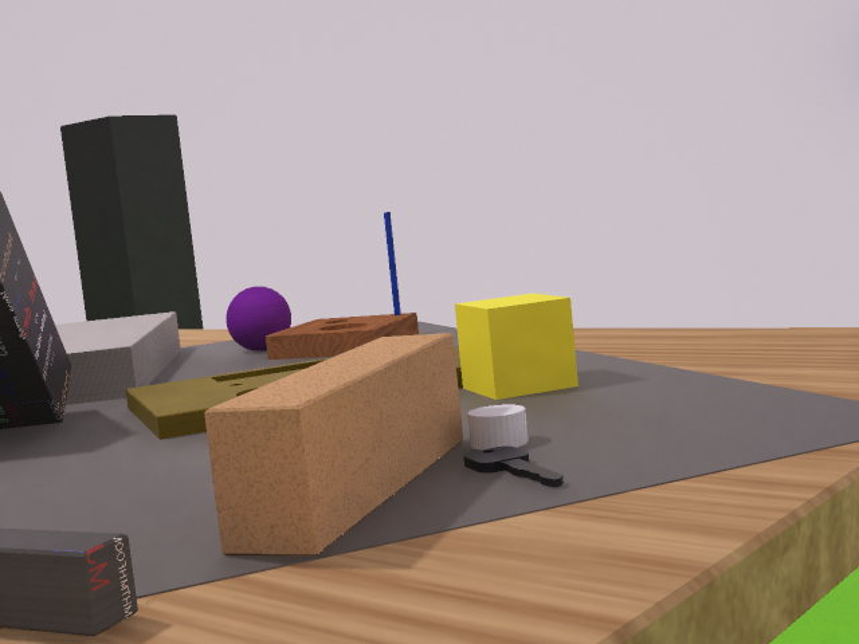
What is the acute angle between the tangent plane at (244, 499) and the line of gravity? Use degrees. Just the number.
0
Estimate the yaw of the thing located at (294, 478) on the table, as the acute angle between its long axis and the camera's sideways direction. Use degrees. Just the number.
71
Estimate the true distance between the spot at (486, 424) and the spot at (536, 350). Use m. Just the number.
0.107
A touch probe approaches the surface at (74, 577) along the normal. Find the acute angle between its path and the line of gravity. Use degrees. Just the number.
90
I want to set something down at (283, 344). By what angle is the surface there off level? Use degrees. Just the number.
90
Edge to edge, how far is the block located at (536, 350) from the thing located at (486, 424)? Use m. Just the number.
0.076
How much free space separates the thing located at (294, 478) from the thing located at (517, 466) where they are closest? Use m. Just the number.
0.011
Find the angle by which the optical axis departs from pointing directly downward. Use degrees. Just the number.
84
